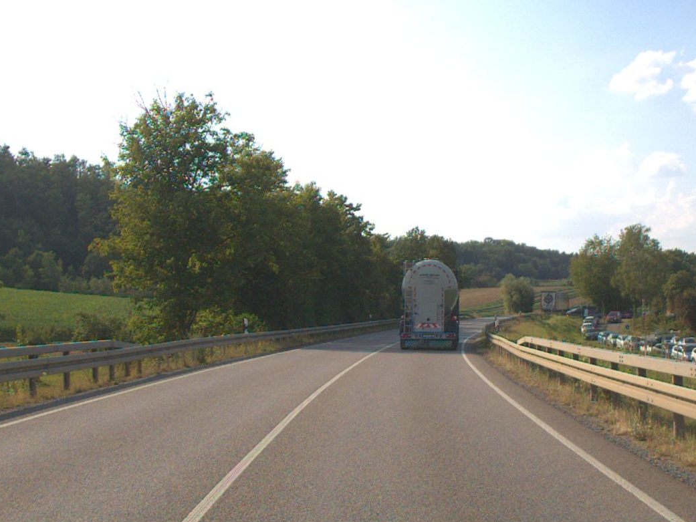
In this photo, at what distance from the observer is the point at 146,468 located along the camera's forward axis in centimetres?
1025

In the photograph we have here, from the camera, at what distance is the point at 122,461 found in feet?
35.2

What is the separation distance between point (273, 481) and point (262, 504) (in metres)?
1.19

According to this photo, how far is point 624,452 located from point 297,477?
3978 mm

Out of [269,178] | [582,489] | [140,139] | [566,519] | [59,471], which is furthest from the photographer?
[269,178]

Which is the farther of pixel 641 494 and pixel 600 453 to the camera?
pixel 600 453

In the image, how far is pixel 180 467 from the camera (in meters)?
10.3

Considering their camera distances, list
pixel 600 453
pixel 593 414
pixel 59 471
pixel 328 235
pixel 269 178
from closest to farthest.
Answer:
pixel 59 471 < pixel 600 453 < pixel 593 414 < pixel 269 178 < pixel 328 235

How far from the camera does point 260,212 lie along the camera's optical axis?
54938mm

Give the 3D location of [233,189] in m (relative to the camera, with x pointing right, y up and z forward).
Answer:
(-6.16, 3.66, 58.89)

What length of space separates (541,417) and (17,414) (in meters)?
7.55

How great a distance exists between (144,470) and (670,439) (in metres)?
6.21

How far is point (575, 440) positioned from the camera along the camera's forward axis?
501 inches

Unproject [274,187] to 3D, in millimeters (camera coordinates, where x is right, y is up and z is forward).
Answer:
(-4500, 4265, 66625)

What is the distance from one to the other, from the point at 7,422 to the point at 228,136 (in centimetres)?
4329

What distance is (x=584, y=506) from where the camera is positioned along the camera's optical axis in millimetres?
8301

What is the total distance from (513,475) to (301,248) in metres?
56.2

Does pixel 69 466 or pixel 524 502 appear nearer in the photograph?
pixel 524 502

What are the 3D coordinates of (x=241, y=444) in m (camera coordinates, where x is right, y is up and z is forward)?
(-1.20, -1.96, 12.10)

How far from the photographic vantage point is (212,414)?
15693 millimetres

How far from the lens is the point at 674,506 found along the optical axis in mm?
8365

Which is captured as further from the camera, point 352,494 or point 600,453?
point 600,453

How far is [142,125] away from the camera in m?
57.6
